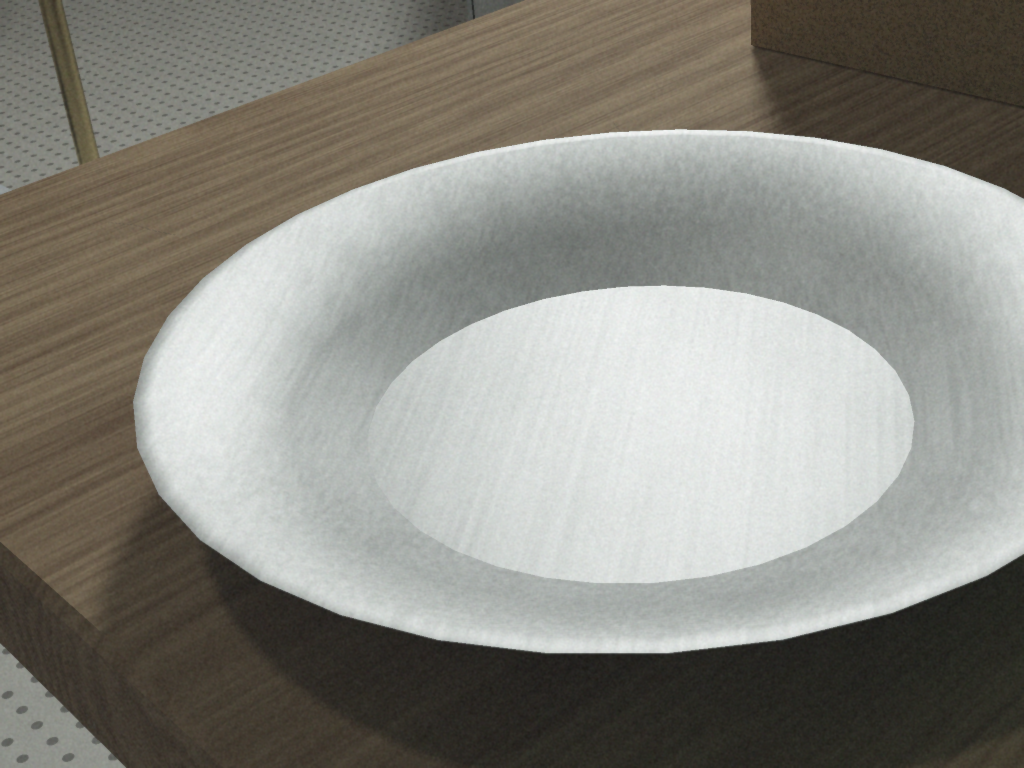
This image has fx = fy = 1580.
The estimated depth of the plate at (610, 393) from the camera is 11.1 in.
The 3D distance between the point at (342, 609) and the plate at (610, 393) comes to 3.5 in.
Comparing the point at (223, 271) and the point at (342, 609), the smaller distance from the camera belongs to the point at (342, 609).
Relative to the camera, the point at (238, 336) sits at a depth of 11.2 in.
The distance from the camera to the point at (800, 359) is 11.3 in.
